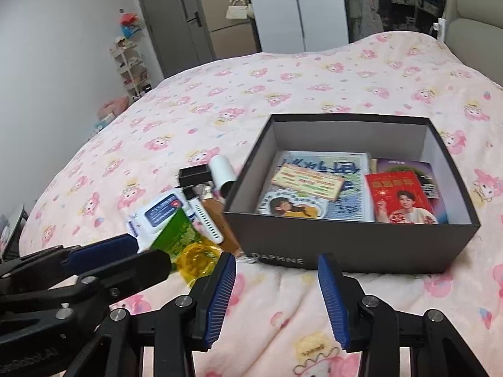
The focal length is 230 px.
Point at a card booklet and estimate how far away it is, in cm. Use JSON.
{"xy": [316, 186], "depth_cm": 33.8}
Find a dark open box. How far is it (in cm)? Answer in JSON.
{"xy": [353, 245], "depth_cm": 23.3}
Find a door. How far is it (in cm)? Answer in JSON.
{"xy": [175, 19], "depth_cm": 185.0}
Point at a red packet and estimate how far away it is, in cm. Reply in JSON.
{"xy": [402, 200], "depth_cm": 29.0}
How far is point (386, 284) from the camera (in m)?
0.25
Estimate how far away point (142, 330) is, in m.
0.06
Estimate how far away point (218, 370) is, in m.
0.21
